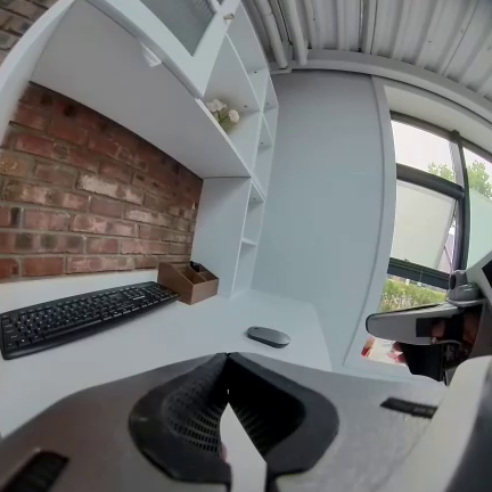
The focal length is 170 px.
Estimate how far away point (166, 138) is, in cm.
43.0
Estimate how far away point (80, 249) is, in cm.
40.9
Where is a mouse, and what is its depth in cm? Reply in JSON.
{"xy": [267, 337], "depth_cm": 38.8}
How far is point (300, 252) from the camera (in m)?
1.086
